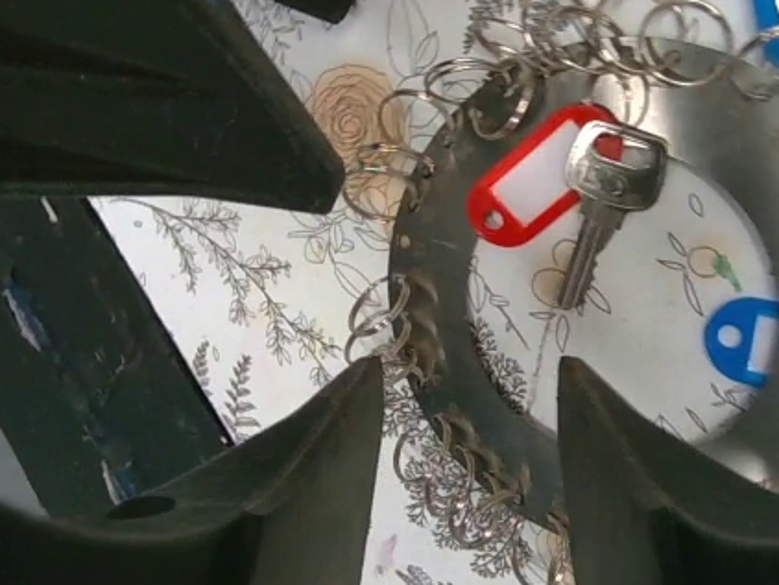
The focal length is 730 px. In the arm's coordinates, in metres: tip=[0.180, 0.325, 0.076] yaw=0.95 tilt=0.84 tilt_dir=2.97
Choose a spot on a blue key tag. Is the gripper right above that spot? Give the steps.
Blue key tag: pixel (730, 331)
Going straight down, the gripper lands at: (567, 319)
Error right in the image ≈ 0.044 m
Error up in the image ≈ 0.001 m
Image right, in the arm's axes = (cos(yaw), sin(yaw)) = (cos(0.95), sin(0.95)) = (0.582, 0.813)
Image up, in the arm's axes = (-sin(yaw), cos(yaw)) = (-0.813, 0.582)
Move = error right × image right + error up × image up = 0.044 × (0.582, 0.813) + 0.001 × (-0.813, 0.582) = (0.025, 0.036) m
Target = tip + move = (0.180, 0.325) + (0.025, 0.036) = (0.205, 0.361) m
Distance to move = √(0.025² + 0.036²) = 0.044 m
Lined up (within 0.02 m)? 0.044 ≥ 0.02, so no
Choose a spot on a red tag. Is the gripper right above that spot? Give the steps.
Red tag: pixel (521, 196)
Going straight down, the gripper lands at: (567, 319)
Error right in the image ≈ -0.013 m
Error up in the image ≈ 0.035 m
Image right, in the arm's axes = (cos(yaw), sin(yaw)) = (cos(0.95), sin(0.95)) = (0.582, 0.813)
Image up, in the arm's axes = (-sin(yaw), cos(yaw)) = (-0.813, 0.582)
Move = error right × image right + error up × image up = -0.013 × (0.582, 0.813) + 0.035 × (-0.813, 0.582) = (-0.036, 0.010) m
Target = tip + move = (0.180, 0.325) + (-0.036, 0.010) = (0.144, 0.335) m
Distance to move = √((-0.036)² + 0.010²) = 0.037 m
Lined up (within 0.02 m)? 0.037 ≥ 0.02, so no
